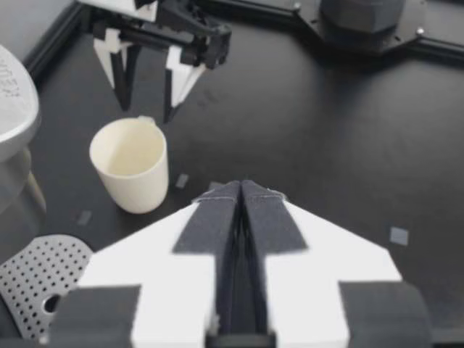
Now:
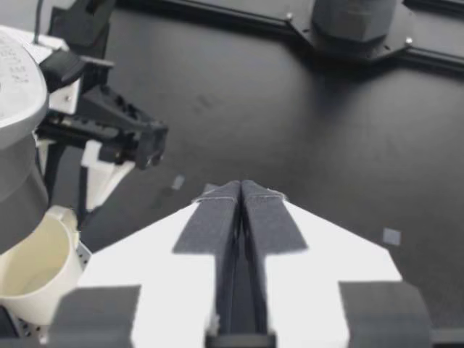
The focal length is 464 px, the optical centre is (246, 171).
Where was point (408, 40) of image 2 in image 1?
[419, 30]
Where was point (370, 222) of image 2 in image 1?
[377, 220]
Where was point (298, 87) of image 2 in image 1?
[305, 80]
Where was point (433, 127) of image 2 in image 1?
[444, 121]
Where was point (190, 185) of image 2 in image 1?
[195, 183]
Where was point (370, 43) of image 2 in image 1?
[380, 34]
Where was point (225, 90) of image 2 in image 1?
[231, 84]
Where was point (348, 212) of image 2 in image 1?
[355, 210]
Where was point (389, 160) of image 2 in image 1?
[398, 156]
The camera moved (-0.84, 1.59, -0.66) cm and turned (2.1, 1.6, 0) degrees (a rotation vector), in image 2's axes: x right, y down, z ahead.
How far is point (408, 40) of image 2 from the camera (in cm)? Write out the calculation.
In image 1: (419, 30)
Lens distortion: small
Without the rotation = (419, 30) rotated by (-2.1, -1.6, 0) degrees = (403, 50)
Disparity in y = 50 - 40 = 10 px
Pixels from centre = 50 - 171 = -121 px
Depth = (focal length · move down - pixels from centre · move ahead) / disparity = (464 · 1.59 - (-121) · (-0.66)) / 10 = (737.76 - 79.86) / 10 = 657.9 / 10 = 65.8 cm
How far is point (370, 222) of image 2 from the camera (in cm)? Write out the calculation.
In image 1: (377, 220)
Lens distortion: small
Without the rotation = (377, 220) rotated by (-2.1, -1.6, 0) degrees = (364, 237)
Disparity in y = 237 - 222 = 15 px
Pixels from centre = 237 - 171 = 66 px
Depth = (focal length · move down - pixels from centre · move ahead) / disparity = (464 · 1.59 - 66 · (-0.66)) / 15 = (737.76 - (-43.56)) / 15 = 781.32 / 15 = 52.1 cm
